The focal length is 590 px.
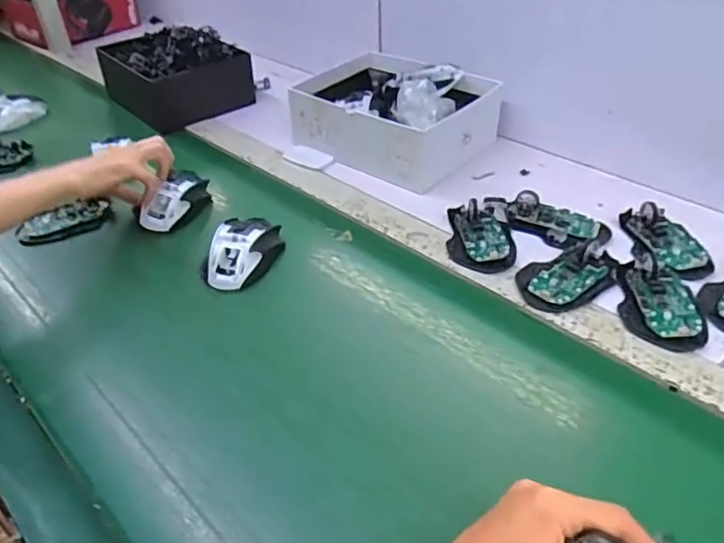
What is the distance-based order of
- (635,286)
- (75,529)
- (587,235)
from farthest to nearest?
(587,235), (635,286), (75,529)

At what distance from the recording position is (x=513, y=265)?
0.645 m

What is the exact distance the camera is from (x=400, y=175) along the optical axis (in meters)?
0.761

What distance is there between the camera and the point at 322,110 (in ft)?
2.702

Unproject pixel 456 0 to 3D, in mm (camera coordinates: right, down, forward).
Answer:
(156, -449, 983)

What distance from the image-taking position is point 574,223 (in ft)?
2.253

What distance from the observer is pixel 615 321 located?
577mm

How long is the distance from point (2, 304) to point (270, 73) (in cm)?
66.7

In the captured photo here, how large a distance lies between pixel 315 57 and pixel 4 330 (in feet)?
2.508

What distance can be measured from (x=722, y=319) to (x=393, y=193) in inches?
15.09

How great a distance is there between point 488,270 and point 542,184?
20.2cm

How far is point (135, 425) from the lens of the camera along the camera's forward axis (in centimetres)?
49.3

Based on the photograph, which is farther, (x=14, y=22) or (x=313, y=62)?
(x=14, y=22)

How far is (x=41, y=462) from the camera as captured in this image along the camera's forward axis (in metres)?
0.465

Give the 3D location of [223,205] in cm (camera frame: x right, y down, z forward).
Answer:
(-18.3, -8.8, 76.7)

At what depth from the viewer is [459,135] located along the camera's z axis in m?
0.775

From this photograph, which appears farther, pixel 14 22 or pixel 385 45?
pixel 14 22

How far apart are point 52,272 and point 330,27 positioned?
705 mm

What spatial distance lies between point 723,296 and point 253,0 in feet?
2.993

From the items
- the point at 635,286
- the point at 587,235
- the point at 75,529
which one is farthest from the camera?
the point at 587,235

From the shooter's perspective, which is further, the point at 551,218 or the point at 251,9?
the point at 251,9

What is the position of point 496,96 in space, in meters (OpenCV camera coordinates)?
(0.181, -0.238, 0.811)

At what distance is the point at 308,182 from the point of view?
31.27 inches
